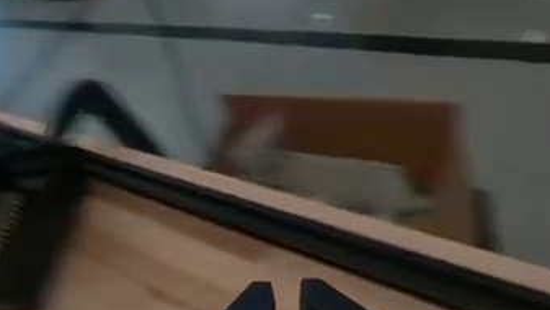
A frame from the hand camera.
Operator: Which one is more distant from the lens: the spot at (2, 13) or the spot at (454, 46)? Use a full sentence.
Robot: Comparing the spot at (2, 13) with the spot at (454, 46), the object at greater depth is the spot at (2, 13).
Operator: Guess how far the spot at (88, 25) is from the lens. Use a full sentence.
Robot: The estimated depth of the spot at (88, 25) from the camera is 2.73 m.
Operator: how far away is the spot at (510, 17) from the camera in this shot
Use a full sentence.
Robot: The estimated depth of the spot at (510, 17) from the camera is 1.60 m.
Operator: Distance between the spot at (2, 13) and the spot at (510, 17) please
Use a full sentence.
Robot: Measured in 3D, the distance from the spot at (2, 13) to the spot at (510, 17) is 2.95 m.
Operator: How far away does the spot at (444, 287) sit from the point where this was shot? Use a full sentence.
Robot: The spot at (444, 287) has a depth from the camera of 0.29 m.
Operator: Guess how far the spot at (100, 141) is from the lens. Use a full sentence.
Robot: The camera depth at the spot at (100, 141) is 0.52 m.
